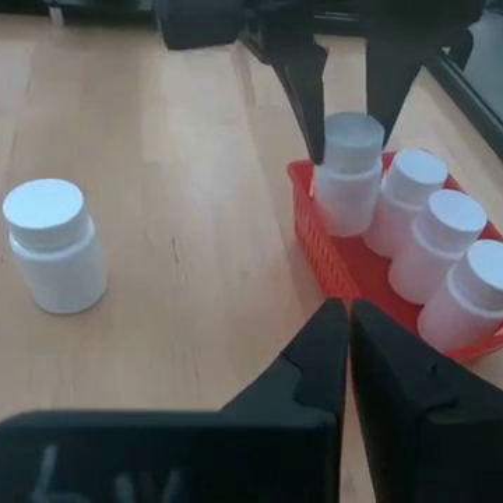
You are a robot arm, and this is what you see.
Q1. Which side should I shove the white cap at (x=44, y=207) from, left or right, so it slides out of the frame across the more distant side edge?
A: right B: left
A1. B

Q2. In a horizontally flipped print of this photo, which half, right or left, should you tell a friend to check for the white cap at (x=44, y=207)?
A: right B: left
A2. A

